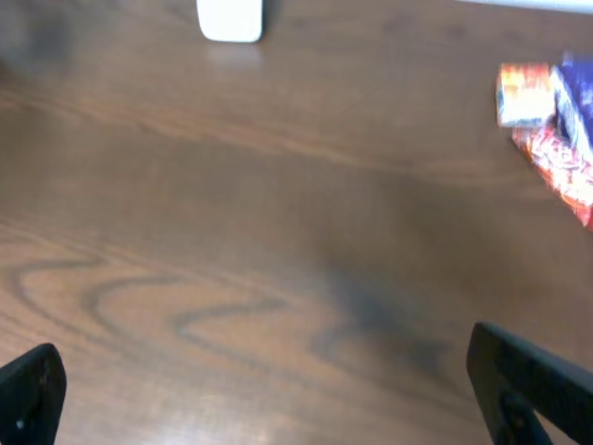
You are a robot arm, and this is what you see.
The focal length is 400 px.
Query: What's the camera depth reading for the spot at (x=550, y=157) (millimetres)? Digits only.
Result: 465
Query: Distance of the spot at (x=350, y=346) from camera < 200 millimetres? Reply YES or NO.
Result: NO
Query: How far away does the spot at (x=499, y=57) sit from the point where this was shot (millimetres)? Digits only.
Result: 570
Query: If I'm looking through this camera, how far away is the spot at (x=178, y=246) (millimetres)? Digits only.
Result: 422
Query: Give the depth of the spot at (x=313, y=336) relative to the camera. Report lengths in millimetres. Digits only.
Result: 383
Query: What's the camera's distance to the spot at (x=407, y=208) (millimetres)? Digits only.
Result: 453
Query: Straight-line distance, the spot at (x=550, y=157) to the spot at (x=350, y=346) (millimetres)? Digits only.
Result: 305
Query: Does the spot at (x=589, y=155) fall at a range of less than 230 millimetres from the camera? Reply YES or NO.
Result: NO
